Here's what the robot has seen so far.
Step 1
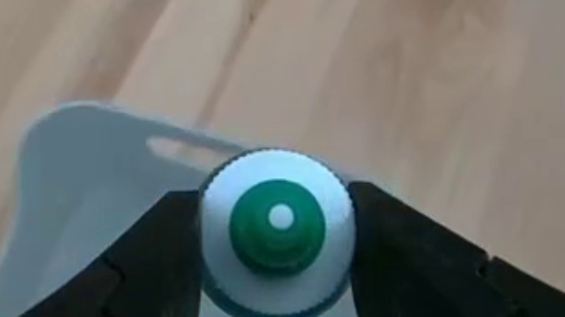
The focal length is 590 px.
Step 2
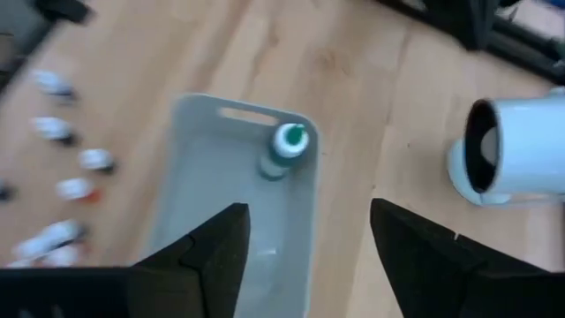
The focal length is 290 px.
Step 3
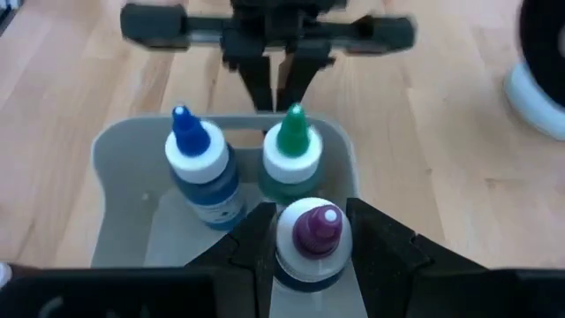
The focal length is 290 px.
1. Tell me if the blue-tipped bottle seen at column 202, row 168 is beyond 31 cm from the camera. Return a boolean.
false
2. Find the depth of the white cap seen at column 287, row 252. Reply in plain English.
Close to 9.2 cm.
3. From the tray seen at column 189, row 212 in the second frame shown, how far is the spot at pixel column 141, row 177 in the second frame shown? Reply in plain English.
Roughly 6.5 cm.
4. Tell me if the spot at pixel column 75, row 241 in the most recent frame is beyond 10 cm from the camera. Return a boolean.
true
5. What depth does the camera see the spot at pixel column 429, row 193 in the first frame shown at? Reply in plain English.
Maybe 29.5 cm.
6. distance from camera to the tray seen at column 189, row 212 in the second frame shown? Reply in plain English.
Somewhere near 30.8 cm.
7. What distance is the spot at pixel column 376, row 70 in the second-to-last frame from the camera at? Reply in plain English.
It's 42.4 cm away.
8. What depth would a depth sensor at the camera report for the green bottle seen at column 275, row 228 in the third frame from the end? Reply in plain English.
Looks like 9.1 cm.
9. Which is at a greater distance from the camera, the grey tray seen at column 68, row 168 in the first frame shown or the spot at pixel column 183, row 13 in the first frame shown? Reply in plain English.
Looks like the spot at pixel column 183, row 13 in the first frame shown.
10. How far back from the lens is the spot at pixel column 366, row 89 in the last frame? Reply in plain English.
I'd estimate 27.8 cm.
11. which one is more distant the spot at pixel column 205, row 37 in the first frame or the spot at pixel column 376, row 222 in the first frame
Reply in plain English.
the spot at pixel column 205, row 37 in the first frame
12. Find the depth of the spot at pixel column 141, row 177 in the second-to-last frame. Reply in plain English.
Roughly 30.9 cm from the viewpoint.
